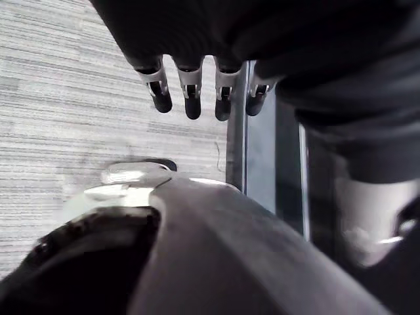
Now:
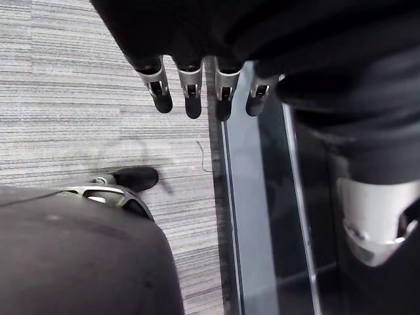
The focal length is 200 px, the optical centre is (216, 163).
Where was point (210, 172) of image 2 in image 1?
[223, 172]
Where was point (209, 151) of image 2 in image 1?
[224, 153]
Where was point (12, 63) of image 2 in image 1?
[62, 49]
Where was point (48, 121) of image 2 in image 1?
[87, 106]
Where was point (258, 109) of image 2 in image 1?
on the gripper
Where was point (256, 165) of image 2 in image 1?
[269, 171]
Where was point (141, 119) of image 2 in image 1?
[168, 116]
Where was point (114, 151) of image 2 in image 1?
[141, 142]
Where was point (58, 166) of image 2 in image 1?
[89, 148]
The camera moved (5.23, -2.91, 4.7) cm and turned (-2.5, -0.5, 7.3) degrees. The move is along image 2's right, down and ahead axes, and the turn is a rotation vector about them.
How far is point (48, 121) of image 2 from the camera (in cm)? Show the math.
In image 1: (87, 106)
Lens distortion: small
Without the rotation = (87, 106) rotated by (2.5, 0.5, -7.3) degrees = (81, 114)
Disparity in x = 81 - 48 = 33 px
Pixels from centre = 81 - 216 = -135 px
Depth = (focal length * move right - pixels from centre * move ahead) / disparity = (200 * 5.23 - (-135) * 4.7) / 33 = (1046 - (-634.5)) / 33 = 1680.5 / 33 = 50.9 cm
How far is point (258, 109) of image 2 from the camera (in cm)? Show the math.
In image 1: it moves with the camera, so can't triangulate
Depth ~ 15.6 cm
